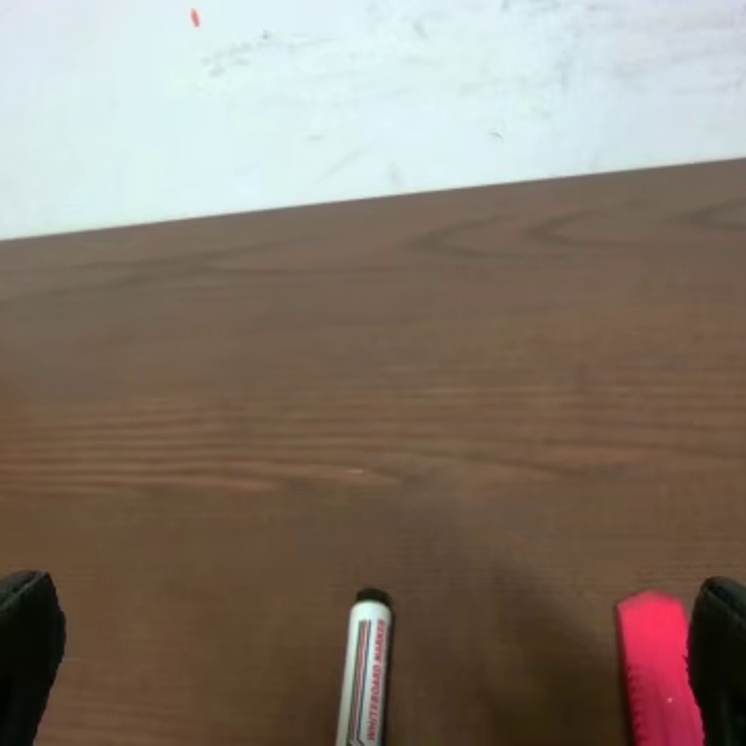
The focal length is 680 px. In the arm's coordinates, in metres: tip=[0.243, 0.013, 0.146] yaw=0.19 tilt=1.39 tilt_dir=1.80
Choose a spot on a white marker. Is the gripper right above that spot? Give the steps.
White marker: at (355, 703)
Spot straight below the gripper: below the picture
Gap right in the picture ≈ -0.025 m
Gap up in the picture ≈ 0.062 m
Picture right, in the arm's axes = (cos(yaw), sin(yaw)) = (cos(0.19), sin(0.19)) = (0.982, 0.189)
Picture up, in the arm's axes = (-sin(yaw), cos(yaw)) = (-0.189, 0.982)
Move = gap right * picture right + gap up * picture up = -0.025 * (0.982, 0.189) + 0.062 * (-0.189, 0.982) = (-0.036, 0.056) m
Goal = tip + move = (0.243, 0.013) + (-0.036, 0.056) = (0.207, 0.069) m
Distance to move = sqrt((-0.036)^2 + 0.056^2) = 0.067 m
Lined up (within 0.02 m)? 0.067 >= 0.02, so no
